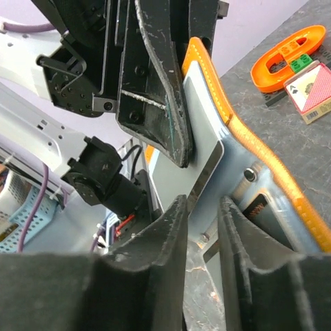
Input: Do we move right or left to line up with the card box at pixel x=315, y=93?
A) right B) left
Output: A)
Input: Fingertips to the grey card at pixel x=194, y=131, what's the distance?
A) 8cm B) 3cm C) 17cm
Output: B)
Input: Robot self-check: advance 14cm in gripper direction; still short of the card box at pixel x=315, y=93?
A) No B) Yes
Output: B)
